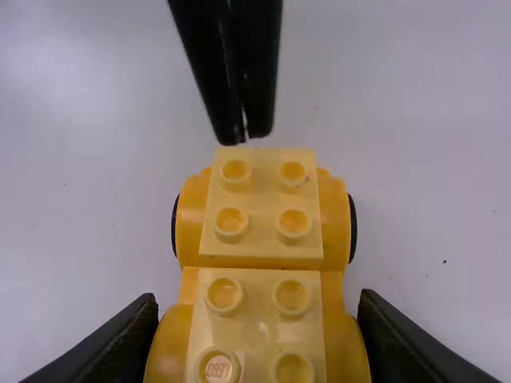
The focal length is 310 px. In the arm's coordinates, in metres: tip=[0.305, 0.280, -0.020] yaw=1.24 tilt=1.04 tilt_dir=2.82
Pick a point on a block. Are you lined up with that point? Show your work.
Block: pixel (256, 333)
Where the gripper would land if it went straight down: (258, 309)
Error right in the picture ≈ 0.000 m
Error up in the picture ≈ -0.009 m
Picture right, in the arm's axes = (cos(yaw), sin(yaw)) = (cos(1.24), sin(1.24)) = (0.325, 0.946)
Picture up, in the arm's axes = (-sin(yaw), cos(yaw)) = (-0.946, 0.325)
Move = error right × picture right + error up × picture up = 0.000 × (0.325, 0.946) + (-0.009) × (-0.946, 0.325) = (0.009, -0.003) m
Target = tip + move = (0.305, 0.280) + (0.009, -0.003) = (0.314, 0.277) m
Distance to move = √(0.009² + (-0.003)²) = 0.009 m
Lined up (within 0.02 m)? 0.009 < 0.02, so yes
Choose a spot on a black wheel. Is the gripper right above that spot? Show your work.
Black wheel: pixel (352, 203)
Where the gripper would land if it went straight down: (258, 309)
Error right in the picture ≈ 0.032 m
Error up in the picture ≈ 0.033 m
Picture right, in the arm's axes = (cos(yaw), sin(yaw)) = (cos(1.24), sin(1.24)) = (0.325, 0.946)
Picture up, in the arm's axes = (-sin(yaw), cos(yaw)) = (-0.946, 0.325)
Move = error right × picture right + error up × picture up = 0.032 × (0.325, 0.946) + 0.033 × (-0.946, 0.325) = (-0.021, 0.041) m
Target = tip + move = (0.305, 0.280) + (-0.021, 0.041) = (0.284, 0.321) m
Distance to move = √((-0.021)² + 0.041²) = 0.046 m
Lined up (within 0.02 m)? 0.046 ≥ 0.02, so no
